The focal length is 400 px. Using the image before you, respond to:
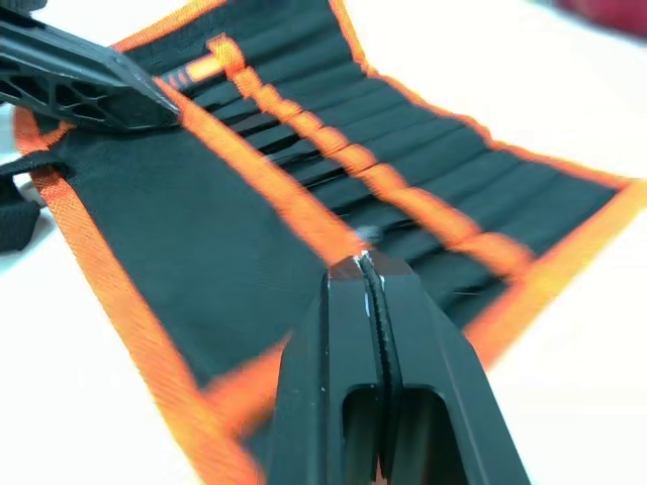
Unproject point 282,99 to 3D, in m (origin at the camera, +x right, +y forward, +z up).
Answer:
(-0.019, 0.183, 0.065)

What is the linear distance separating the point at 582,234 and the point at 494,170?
0.040m

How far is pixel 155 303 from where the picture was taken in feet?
0.361

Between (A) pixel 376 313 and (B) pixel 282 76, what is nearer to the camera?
(A) pixel 376 313

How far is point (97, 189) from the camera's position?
0.147 m

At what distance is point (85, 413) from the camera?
3.68 inches

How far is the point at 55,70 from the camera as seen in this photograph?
13.7cm

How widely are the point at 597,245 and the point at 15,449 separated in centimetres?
16.6

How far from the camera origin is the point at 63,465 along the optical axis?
8.7 centimetres

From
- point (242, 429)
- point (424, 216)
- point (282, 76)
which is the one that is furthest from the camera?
point (282, 76)

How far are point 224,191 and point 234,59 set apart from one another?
3.40 inches

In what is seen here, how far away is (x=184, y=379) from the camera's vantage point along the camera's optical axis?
9.4cm

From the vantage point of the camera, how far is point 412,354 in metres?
0.061

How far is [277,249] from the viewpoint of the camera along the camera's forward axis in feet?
0.399

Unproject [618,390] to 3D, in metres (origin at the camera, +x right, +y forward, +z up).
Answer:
(0.073, 0.097, -0.037)

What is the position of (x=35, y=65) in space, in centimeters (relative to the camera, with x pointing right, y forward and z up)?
(-9.9, 13.5, 6.0)

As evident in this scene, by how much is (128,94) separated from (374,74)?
0.397ft

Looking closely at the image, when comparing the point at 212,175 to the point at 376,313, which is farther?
the point at 212,175

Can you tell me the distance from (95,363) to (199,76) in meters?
0.137

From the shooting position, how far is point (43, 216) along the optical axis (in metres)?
0.137

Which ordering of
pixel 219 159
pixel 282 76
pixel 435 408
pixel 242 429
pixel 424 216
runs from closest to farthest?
pixel 435 408, pixel 242 429, pixel 424 216, pixel 219 159, pixel 282 76

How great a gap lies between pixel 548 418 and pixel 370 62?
7.41 inches

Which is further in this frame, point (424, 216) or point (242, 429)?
point (424, 216)
